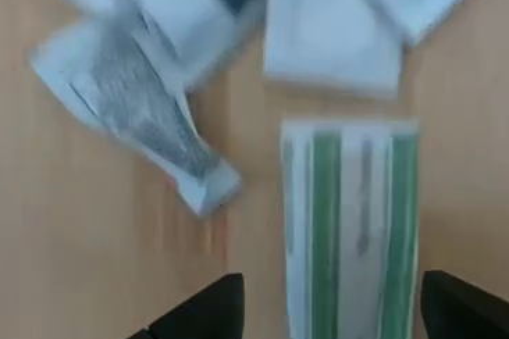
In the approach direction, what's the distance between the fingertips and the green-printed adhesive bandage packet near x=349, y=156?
1.9 centimetres
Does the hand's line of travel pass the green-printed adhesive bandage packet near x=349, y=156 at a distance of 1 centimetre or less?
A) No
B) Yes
A) No
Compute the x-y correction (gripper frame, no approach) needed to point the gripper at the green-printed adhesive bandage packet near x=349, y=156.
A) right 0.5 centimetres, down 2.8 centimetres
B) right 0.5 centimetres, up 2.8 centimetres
B) right 0.5 centimetres, up 2.8 centimetres
